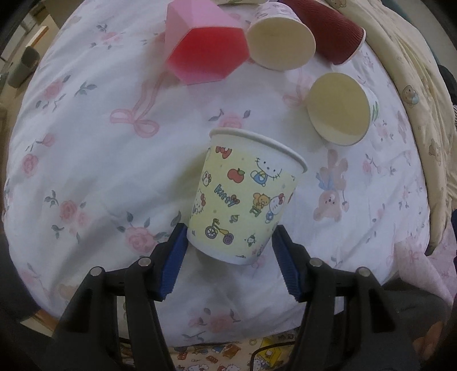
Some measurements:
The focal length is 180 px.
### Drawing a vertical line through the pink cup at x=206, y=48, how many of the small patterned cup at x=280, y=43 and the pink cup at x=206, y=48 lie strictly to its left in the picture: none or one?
none

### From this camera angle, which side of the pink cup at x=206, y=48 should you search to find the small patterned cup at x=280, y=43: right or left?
right

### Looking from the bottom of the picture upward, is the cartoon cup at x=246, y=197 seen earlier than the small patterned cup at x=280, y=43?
yes

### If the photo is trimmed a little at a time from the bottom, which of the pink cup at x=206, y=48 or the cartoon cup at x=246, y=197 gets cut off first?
the cartoon cup

